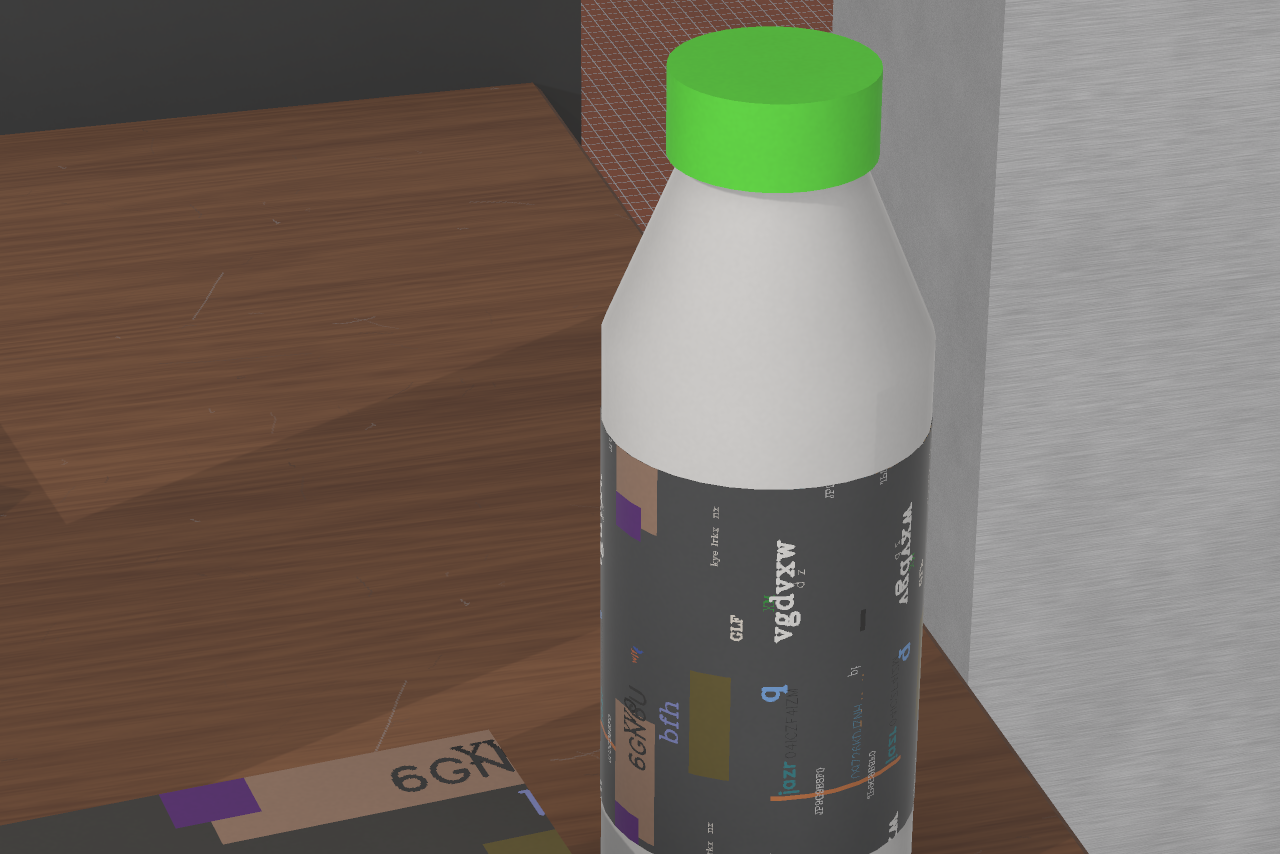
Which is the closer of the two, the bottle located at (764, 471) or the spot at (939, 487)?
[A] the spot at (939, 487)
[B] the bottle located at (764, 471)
B
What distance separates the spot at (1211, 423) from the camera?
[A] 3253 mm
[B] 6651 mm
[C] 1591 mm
C
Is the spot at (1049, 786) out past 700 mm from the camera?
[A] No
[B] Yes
B
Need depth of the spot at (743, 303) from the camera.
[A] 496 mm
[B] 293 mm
A
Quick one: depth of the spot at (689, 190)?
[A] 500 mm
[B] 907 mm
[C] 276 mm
A
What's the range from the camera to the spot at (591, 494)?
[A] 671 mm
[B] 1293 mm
A
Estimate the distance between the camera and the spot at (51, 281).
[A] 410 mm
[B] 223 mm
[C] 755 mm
C
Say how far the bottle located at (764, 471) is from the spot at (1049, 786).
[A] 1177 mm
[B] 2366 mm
A
